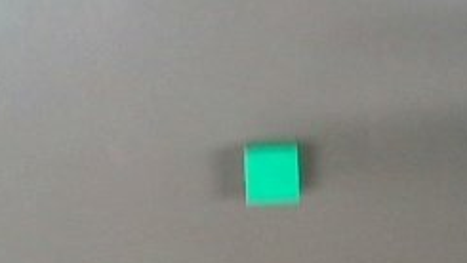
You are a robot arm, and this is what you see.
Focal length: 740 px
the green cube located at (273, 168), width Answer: approx. 1.4 inches
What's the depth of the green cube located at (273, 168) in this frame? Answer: approx. 19.1 inches
